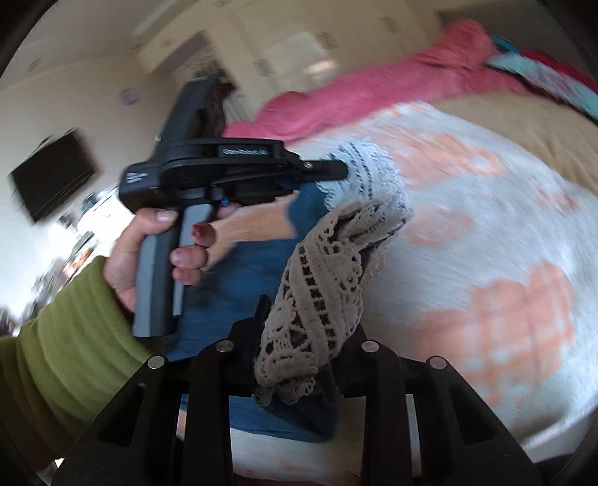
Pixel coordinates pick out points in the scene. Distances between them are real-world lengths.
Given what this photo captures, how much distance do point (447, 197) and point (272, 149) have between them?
0.201 m

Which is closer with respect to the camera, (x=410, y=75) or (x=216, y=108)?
(x=216, y=108)

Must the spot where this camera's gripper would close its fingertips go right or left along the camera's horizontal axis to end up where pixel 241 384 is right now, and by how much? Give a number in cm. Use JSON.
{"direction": "left", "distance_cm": 1.9}

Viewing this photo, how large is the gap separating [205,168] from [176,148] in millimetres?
25

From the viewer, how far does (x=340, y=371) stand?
7.1 centimetres

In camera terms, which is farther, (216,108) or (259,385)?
(216,108)

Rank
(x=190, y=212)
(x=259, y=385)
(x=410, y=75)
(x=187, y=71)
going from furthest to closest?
(x=187, y=71) > (x=410, y=75) > (x=190, y=212) > (x=259, y=385)

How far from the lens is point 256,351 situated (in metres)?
0.079

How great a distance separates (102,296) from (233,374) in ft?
0.531

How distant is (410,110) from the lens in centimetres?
51.1

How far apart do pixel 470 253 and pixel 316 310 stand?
0.501 ft

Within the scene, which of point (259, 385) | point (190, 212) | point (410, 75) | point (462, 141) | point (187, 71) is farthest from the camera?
point (187, 71)

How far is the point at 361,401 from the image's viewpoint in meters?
0.117

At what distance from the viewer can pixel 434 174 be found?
25.6 cm

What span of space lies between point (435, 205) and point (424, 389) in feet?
0.693

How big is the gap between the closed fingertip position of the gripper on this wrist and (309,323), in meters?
0.056

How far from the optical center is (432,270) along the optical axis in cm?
15.9

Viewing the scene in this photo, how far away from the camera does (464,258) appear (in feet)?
0.486

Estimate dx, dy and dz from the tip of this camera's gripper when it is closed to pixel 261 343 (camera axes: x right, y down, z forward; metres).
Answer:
(-0.015, 0.000, -0.049)

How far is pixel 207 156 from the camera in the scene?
0.412 feet

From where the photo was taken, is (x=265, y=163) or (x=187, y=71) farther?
(x=187, y=71)

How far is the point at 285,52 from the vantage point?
1901 mm

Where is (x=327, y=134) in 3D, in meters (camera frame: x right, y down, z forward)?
(0.096, -0.356, 0.666)

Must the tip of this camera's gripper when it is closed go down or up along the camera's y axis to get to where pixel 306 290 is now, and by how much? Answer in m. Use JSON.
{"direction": "up", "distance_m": 0.021}

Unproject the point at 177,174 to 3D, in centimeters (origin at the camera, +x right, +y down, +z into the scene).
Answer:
(-7.5, -4.5, 12.5)

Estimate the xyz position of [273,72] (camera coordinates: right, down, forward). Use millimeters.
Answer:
(-270, -2001, 2077)

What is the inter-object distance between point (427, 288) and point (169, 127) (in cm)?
22.9
